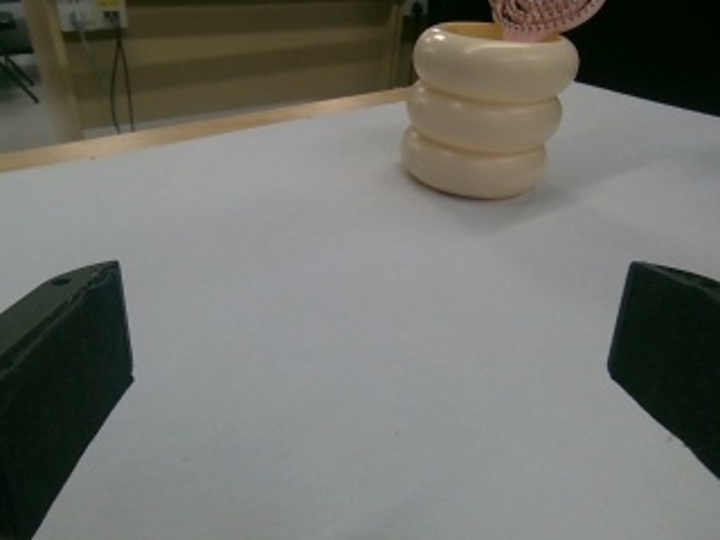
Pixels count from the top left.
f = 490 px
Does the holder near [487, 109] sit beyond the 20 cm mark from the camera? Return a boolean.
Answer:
True
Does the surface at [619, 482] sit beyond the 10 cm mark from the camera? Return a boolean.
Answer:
True
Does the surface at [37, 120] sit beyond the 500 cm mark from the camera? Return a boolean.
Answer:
False
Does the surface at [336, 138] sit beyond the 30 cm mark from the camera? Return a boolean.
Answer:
True
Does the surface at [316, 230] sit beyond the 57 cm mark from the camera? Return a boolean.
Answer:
False
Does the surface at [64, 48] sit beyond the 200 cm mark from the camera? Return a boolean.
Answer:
False
